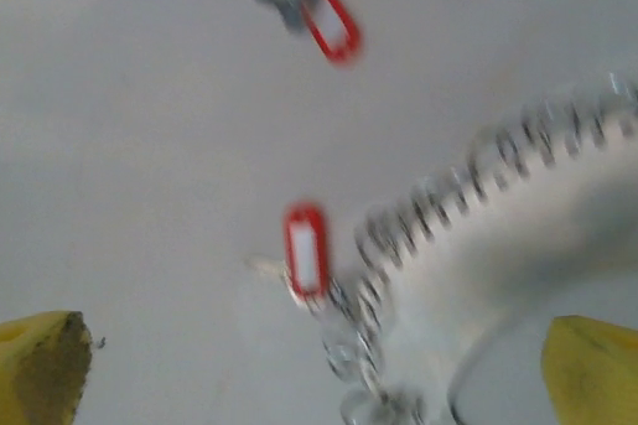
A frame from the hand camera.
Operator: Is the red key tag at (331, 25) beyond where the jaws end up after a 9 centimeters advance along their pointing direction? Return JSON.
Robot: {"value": true}
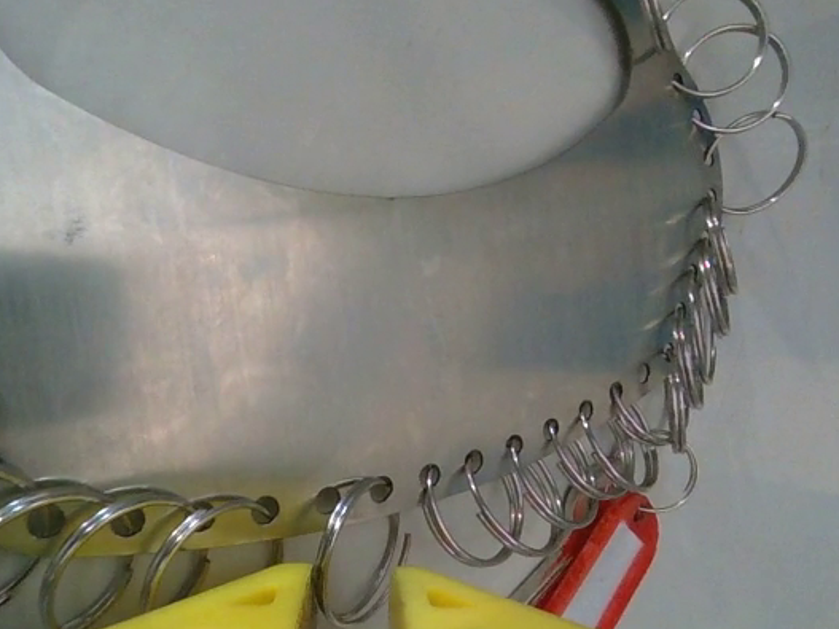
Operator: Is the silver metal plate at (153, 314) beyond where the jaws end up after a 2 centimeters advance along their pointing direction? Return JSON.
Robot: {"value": false}
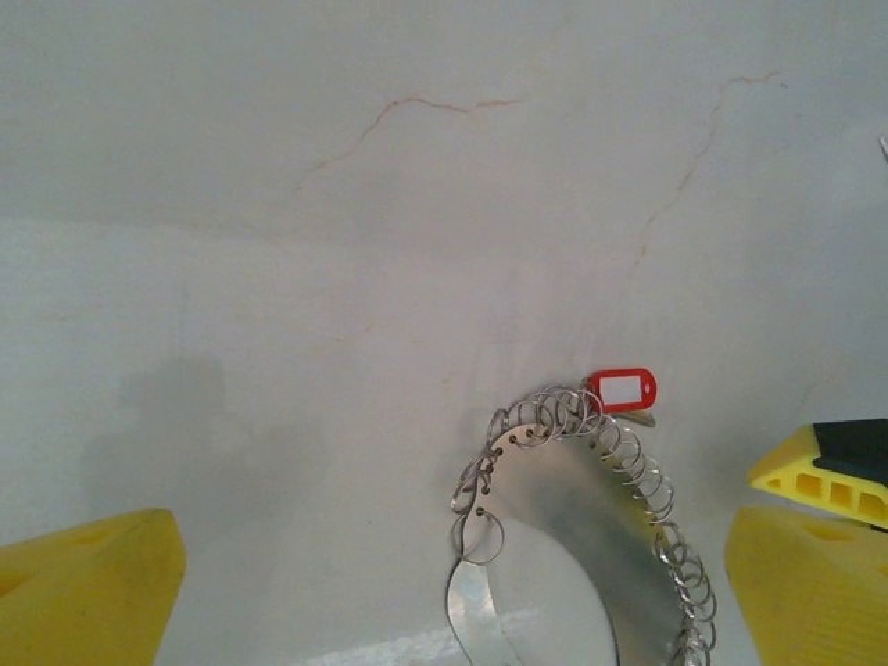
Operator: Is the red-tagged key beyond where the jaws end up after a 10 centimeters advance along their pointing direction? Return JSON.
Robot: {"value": true}
